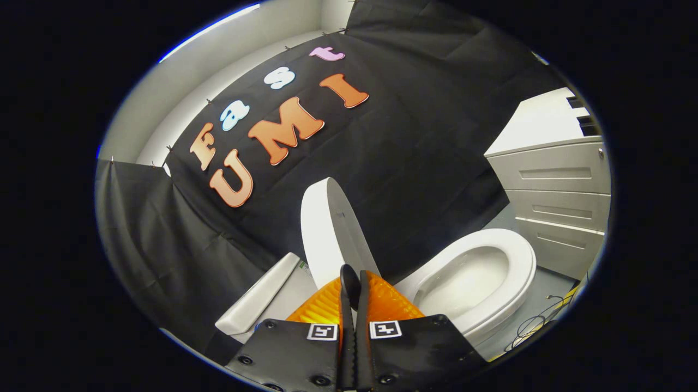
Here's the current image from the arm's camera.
> Work out how far the spot at pixel column 287, row 234 is from the camera's viewpoint.
98.1 cm
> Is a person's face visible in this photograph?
No, there is no person's face visible in the photograph.
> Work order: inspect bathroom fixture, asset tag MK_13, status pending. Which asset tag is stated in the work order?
Asset tag MK_13
> In this picture, how far from the camera is the black cloth wall near column 414, row 152?
94.5 cm
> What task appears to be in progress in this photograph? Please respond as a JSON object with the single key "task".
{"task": "manipulating a toilet lid or seat with a gripper"}
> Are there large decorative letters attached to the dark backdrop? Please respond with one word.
Yes
> How much farther away does the spot at pixel column 248, row 224 sit than the tank near column 256, row 299?
68.0 cm
